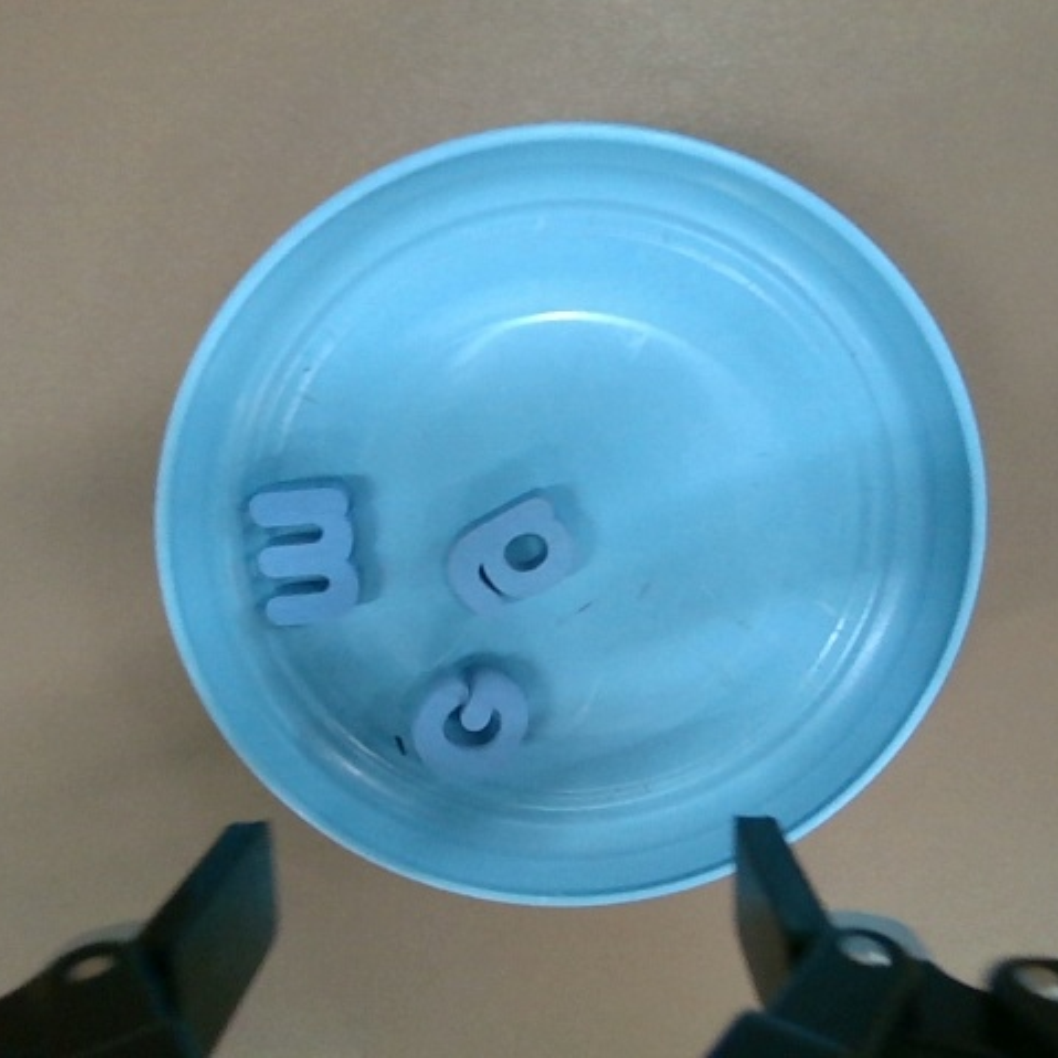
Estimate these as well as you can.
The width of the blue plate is 19.3 cm.
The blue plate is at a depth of 22.0 cm.
